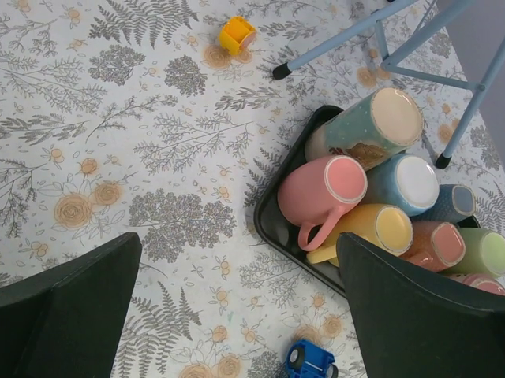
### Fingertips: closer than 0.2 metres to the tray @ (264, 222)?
nope

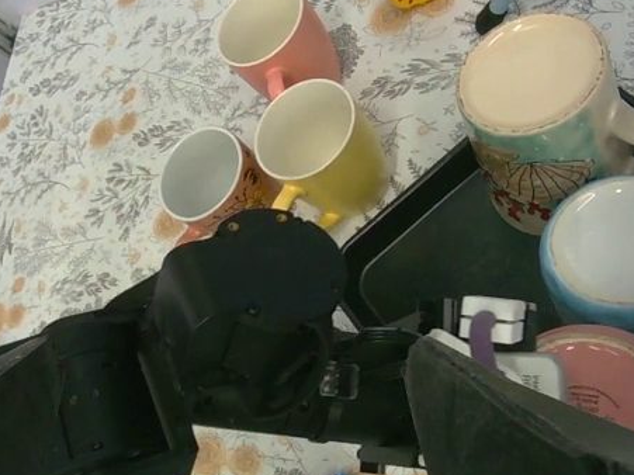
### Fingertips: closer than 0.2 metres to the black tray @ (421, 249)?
nope

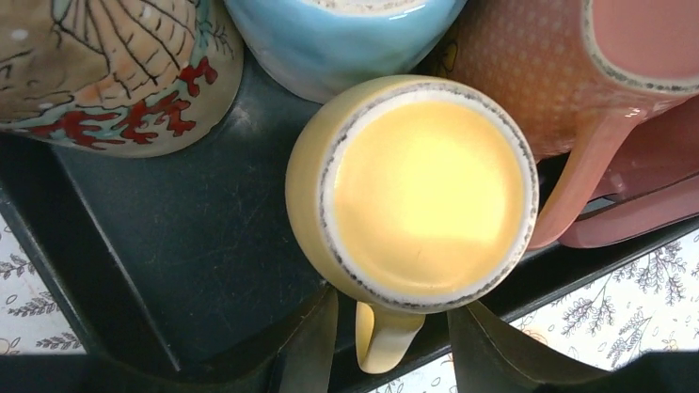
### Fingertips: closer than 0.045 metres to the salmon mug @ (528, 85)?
nope

